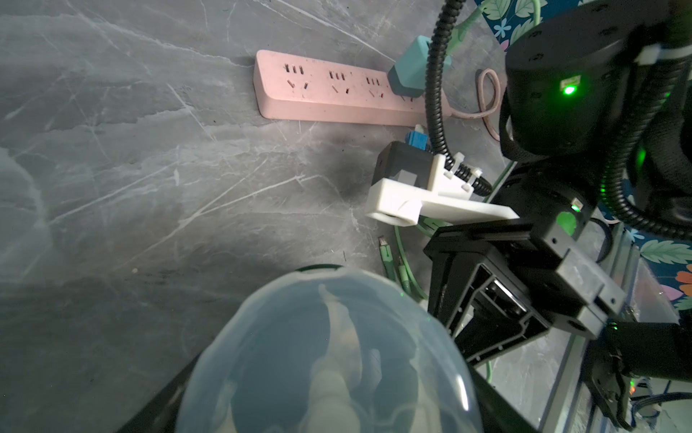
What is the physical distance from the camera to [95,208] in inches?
5.61

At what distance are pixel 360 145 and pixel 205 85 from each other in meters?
0.146

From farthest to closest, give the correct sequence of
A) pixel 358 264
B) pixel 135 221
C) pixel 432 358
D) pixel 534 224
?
1. pixel 358 264
2. pixel 135 221
3. pixel 534 224
4. pixel 432 358

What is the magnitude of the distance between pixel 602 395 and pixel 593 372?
0.023 m

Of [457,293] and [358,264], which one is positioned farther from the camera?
[358,264]

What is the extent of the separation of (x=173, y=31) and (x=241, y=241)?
17.2 centimetres

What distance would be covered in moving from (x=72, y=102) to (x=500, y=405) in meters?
0.255

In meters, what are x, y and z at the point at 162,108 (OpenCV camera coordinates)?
(-0.125, -0.074, 0.175)

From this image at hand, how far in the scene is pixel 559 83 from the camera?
12.8 cm

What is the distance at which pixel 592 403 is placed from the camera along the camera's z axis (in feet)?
0.965

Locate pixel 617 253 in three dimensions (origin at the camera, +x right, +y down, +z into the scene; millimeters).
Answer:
(539, 64, 459)

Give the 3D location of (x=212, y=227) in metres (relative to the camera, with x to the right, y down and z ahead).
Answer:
(-0.084, 0.006, 0.168)

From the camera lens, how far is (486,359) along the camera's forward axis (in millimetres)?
154

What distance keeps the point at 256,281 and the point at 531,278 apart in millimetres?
173

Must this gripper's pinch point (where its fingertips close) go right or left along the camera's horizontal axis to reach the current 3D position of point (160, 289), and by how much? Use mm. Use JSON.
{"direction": "left", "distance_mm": 105}

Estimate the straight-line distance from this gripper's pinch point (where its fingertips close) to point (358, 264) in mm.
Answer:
118

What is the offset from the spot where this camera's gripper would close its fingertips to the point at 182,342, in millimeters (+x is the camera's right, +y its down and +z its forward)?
(-90, 19, 48)

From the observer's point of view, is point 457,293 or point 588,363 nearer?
point 457,293

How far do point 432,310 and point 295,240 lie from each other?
11.0 cm

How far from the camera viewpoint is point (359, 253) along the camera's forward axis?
0.215 m

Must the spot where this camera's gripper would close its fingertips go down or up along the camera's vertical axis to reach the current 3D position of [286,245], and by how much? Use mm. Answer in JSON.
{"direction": "up", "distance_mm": 30}

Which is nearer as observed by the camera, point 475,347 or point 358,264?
point 475,347

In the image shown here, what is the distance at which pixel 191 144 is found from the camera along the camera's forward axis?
0.177 metres

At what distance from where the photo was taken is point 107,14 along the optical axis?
17.7 centimetres

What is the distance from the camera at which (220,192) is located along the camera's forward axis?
17.6 centimetres

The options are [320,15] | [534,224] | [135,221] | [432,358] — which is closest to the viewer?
[432,358]

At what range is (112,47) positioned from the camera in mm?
172
